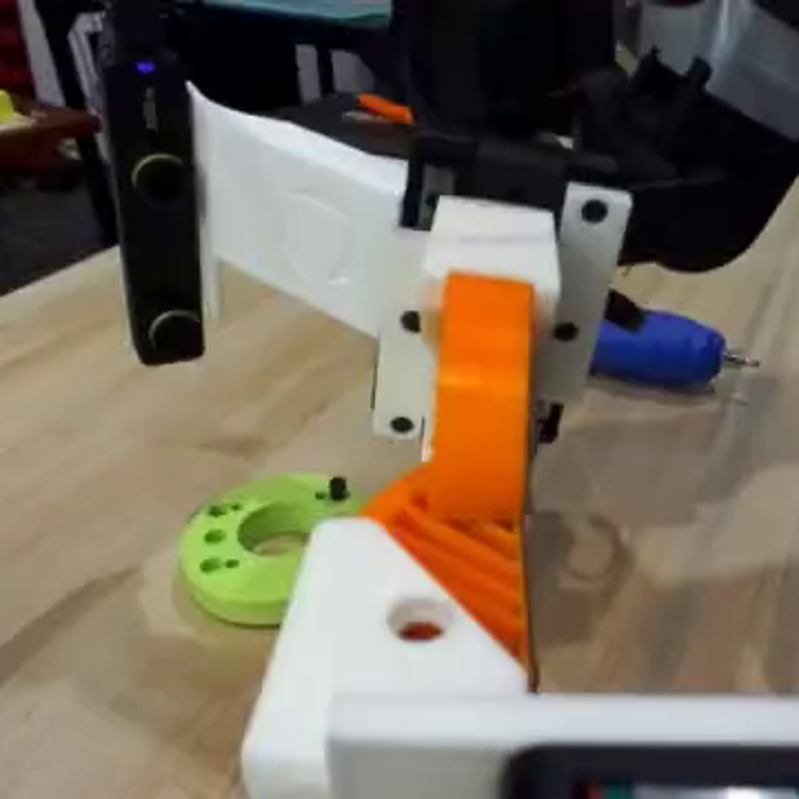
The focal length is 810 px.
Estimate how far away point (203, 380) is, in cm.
52.8
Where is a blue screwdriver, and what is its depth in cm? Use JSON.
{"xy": [673, 354], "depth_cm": 50.3}
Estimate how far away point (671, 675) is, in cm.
34.3
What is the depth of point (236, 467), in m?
0.45
